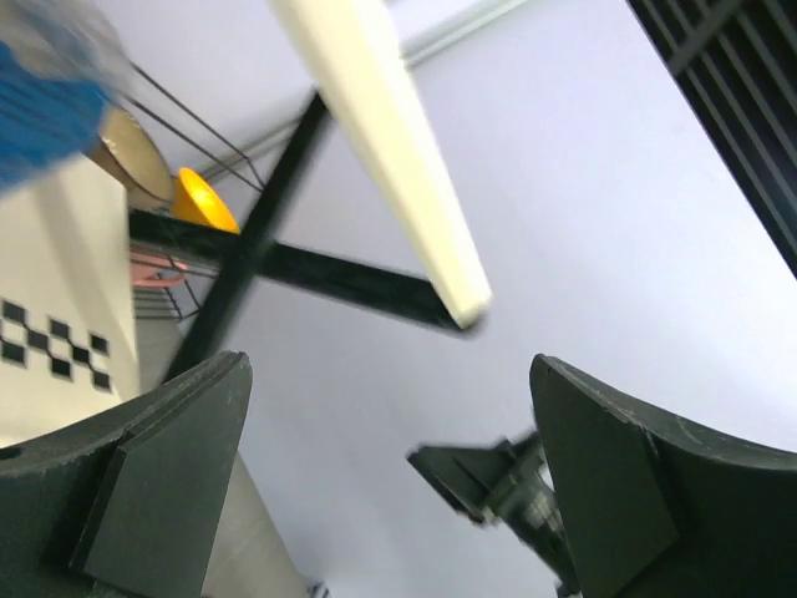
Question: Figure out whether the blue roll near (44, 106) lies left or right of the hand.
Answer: left

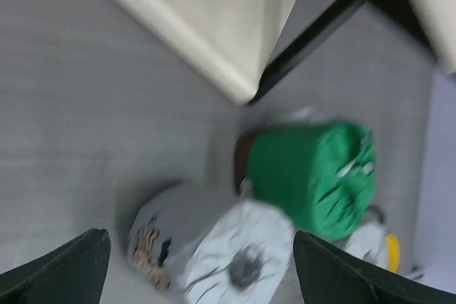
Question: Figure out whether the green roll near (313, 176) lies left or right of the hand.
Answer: right

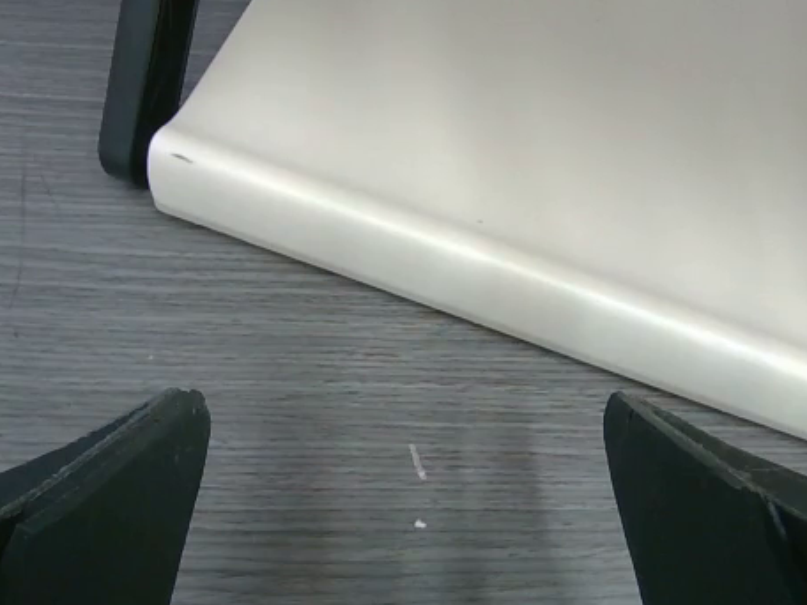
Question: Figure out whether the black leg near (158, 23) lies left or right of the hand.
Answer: left

